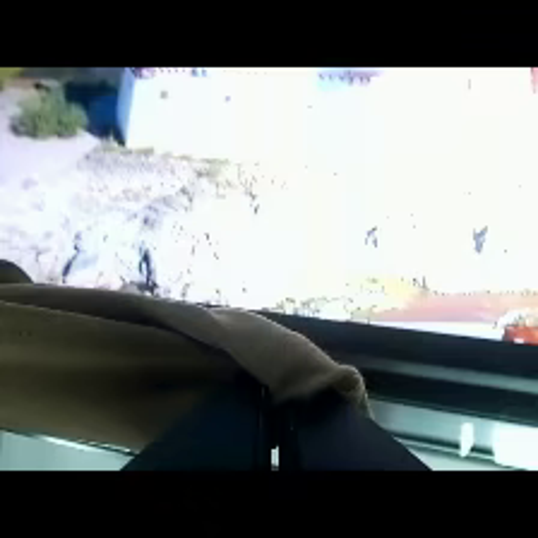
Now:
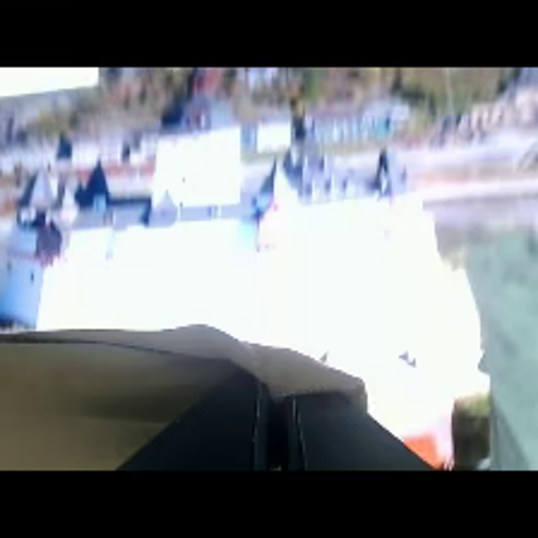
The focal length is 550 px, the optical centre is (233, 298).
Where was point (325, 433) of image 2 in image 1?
on the gripper
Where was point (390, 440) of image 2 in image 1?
on the gripper
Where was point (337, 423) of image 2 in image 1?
on the gripper
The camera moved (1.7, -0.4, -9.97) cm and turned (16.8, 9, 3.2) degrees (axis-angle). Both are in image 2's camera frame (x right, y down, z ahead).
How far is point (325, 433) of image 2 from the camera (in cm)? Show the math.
Match in image 1: it moves with the camera, so can't triangulate
Estimated depth ≈ 12.1 cm
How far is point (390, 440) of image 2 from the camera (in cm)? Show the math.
Match in image 1: it moves with the camera, so can't triangulate
Estimated depth ≈ 11.3 cm
